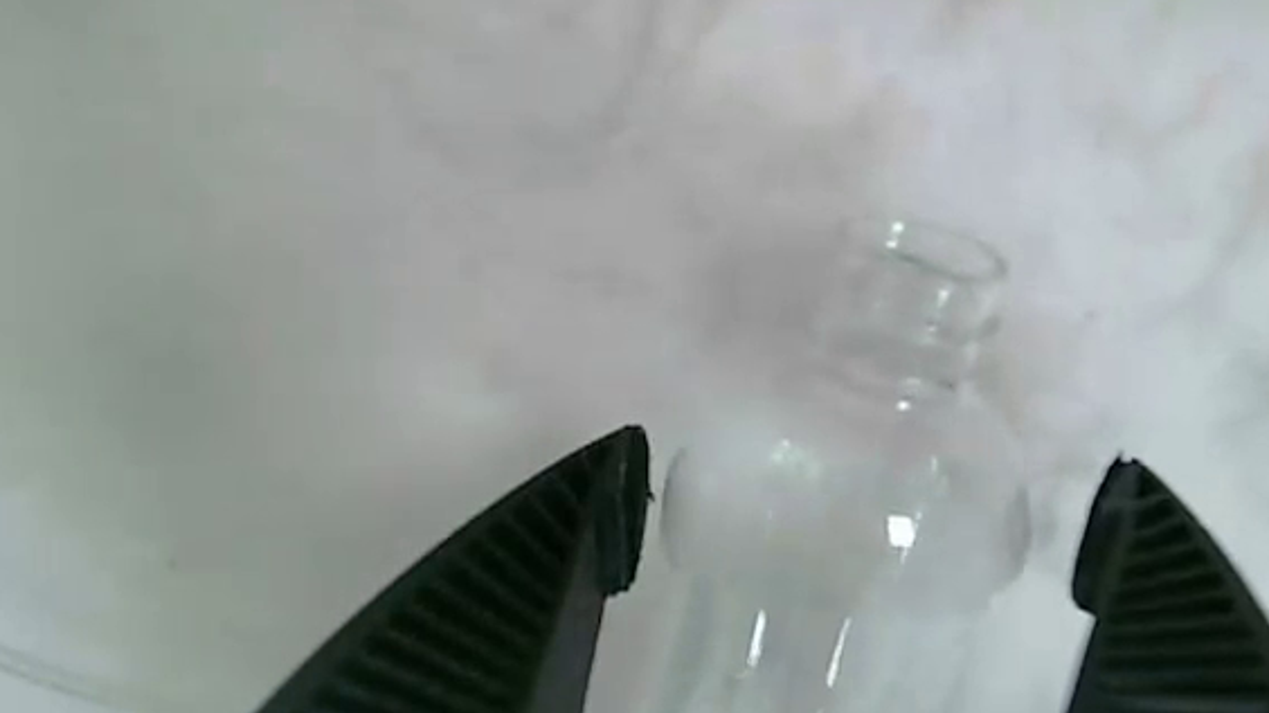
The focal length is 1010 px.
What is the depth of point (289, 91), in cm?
12.2
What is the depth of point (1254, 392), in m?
0.132
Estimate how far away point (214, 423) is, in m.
0.140
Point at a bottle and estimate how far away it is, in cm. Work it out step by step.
Pixel: (876, 437)
Edge pixels: (663, 543), (994, 595)
Apparent size = sqrt((994 - 663)**2 + (595 - 543)**2) = 335 px
Physical size ~ 4.8 cm
Depth = focal length * physical size / apparent size = 1010 * 4.8 / 335 = 14.5 cm
